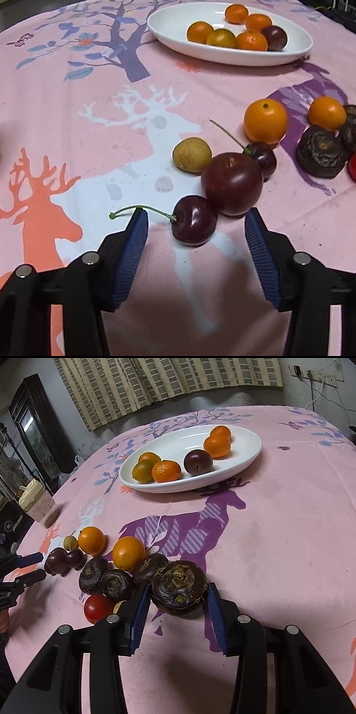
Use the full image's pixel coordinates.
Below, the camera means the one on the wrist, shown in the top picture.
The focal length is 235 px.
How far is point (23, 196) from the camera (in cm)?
14.8
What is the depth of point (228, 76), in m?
0.26
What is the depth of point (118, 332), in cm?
9.9
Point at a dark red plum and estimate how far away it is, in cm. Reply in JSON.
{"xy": [232, 184], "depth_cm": 13.2}
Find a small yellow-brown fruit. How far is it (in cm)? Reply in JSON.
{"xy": [191, 154], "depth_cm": 16.2}
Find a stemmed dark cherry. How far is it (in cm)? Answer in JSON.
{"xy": [194, 225], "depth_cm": 12.6}
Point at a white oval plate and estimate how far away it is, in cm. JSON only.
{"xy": [298, 51], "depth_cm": 24.9}
